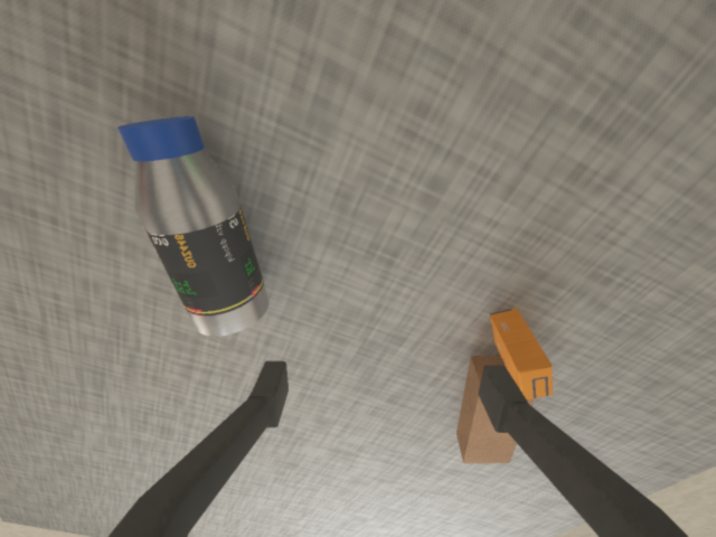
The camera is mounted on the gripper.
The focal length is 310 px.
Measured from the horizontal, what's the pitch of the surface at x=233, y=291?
42 deg.
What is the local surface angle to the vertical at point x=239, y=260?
24 deg.
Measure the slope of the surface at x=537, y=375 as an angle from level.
1 deg.
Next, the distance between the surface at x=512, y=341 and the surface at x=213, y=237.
0.181 m.
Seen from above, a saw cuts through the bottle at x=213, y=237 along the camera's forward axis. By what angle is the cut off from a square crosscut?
85 deg.
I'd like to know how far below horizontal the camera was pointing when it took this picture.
57 deg.
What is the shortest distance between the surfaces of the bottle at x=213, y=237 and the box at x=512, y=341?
0.149 m.
